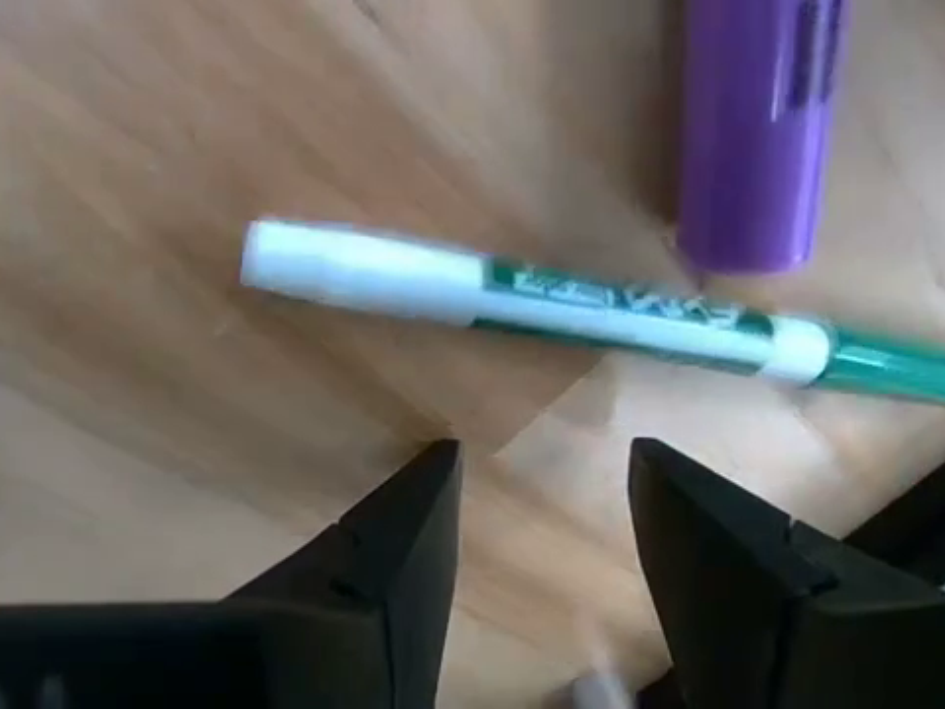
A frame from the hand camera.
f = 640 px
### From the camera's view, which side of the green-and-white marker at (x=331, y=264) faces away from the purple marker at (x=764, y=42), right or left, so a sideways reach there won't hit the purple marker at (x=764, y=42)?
left

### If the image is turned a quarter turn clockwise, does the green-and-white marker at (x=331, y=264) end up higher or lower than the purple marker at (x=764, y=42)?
higher

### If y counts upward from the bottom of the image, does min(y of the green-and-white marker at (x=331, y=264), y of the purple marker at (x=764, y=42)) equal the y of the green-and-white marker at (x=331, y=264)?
yes

